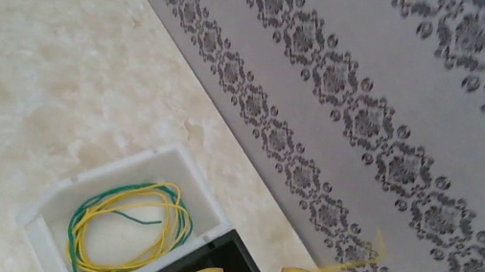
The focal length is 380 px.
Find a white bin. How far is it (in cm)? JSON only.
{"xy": [115, 240], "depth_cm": 42.5}
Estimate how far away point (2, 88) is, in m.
0.47
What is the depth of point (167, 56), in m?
0.60
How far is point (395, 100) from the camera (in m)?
0.37
